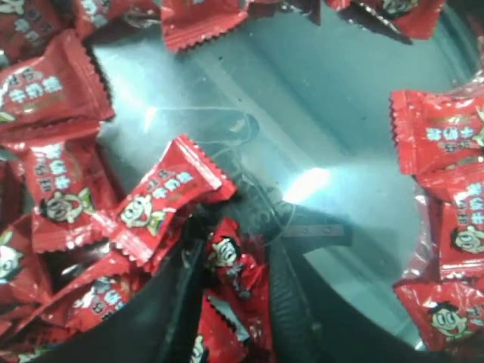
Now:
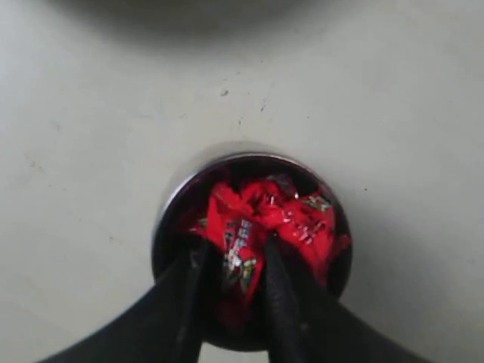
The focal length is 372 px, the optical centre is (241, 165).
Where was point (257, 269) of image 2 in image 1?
moved
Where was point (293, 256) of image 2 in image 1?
on the gripper
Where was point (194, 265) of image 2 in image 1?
on the gripper
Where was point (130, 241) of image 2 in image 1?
out of view
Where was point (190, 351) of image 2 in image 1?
on the gripper
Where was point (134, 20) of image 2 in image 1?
out of view
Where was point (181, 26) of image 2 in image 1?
out of view
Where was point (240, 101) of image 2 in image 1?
out of view
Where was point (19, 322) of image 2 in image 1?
out of view
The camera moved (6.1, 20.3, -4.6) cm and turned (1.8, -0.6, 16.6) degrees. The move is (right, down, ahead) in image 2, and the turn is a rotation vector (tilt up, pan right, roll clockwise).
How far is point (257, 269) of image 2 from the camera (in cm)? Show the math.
In image 1: it moved, so can't triangulate
Depth ≈ 10.7 cm
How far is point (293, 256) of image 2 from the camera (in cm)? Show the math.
In image 1: it moves with the camera, so can't triangulate
Depth ≈ 10.4 cm
